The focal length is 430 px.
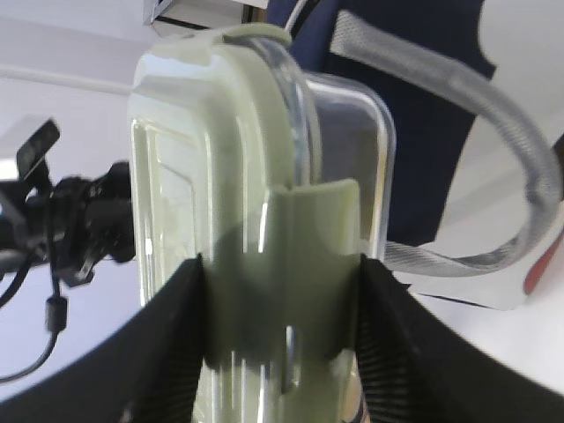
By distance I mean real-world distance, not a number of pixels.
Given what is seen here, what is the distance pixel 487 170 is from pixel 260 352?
21.2 cm

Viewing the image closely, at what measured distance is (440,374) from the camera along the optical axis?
67 mm

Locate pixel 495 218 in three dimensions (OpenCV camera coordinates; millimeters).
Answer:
(138, 15, 284)

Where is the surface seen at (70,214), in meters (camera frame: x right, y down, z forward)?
(-0.195, 0.017, 0.397)

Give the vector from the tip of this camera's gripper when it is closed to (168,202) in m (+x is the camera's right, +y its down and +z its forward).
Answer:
(-0.035, -0.023, 0.014)

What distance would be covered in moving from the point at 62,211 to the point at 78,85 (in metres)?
0.777

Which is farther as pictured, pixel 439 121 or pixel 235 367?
pixel 439 121

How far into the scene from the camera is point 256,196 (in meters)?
0.096

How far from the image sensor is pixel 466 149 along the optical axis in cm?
24.6

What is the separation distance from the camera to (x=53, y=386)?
0.213 ft

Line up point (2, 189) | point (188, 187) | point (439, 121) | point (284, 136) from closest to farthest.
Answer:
point (284, 136) → point (188, 187) → point (439, 121) → point (2, 189)

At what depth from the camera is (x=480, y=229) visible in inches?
11.13

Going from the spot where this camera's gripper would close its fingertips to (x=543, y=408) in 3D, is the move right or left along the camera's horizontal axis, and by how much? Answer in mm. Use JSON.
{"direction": "right", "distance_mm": 35}

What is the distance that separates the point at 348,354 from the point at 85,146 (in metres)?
1.104

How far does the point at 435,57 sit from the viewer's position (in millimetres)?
214

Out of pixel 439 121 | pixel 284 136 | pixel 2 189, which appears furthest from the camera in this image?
pixel 2 189

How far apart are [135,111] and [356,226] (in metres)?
0.086

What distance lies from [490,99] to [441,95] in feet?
0.076

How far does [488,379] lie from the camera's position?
6.6 cm

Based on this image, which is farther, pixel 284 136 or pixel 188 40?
pixel 188 40

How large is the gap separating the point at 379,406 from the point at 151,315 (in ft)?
0.168

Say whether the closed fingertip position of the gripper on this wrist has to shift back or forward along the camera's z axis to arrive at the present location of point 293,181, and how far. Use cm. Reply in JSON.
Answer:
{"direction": "back", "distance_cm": 2.7}

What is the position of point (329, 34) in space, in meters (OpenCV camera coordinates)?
(0.022, -0.079, 0.213)

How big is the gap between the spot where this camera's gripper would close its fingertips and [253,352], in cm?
2.2

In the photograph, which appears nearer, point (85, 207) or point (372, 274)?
point (372, 274)

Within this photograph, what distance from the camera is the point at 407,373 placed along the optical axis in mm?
73

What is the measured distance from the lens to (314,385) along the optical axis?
106 mm
